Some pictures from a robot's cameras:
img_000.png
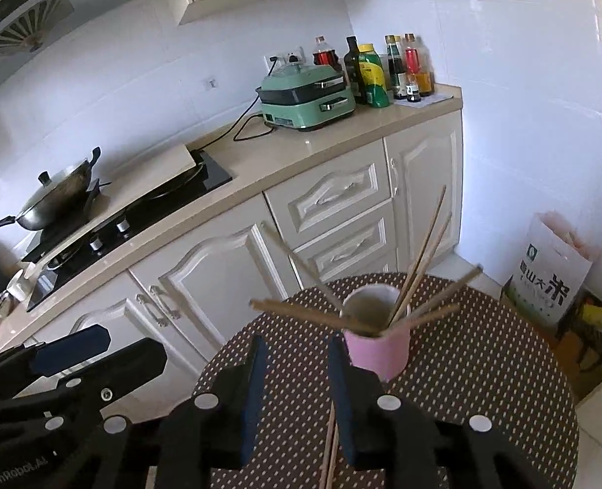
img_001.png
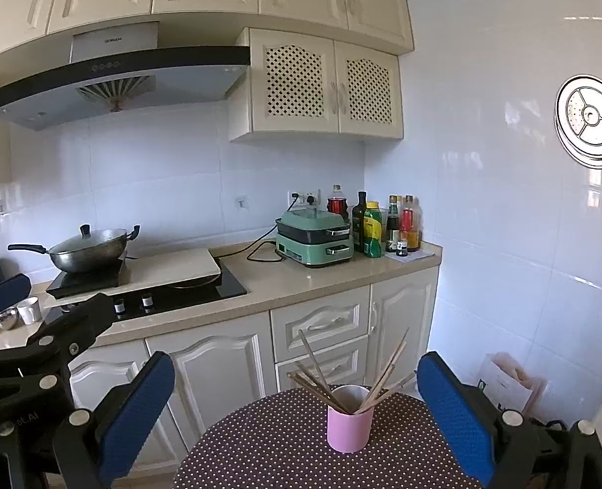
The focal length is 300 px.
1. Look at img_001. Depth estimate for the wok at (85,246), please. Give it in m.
0.856 metres, roughly.
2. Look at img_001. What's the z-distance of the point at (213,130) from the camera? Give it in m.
Estimated at 1.280 metres.
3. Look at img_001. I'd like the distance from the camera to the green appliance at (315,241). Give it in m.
About 1.138 metres from the camera.
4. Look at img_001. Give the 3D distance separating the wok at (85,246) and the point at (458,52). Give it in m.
Somewhere around 1.605 metres.
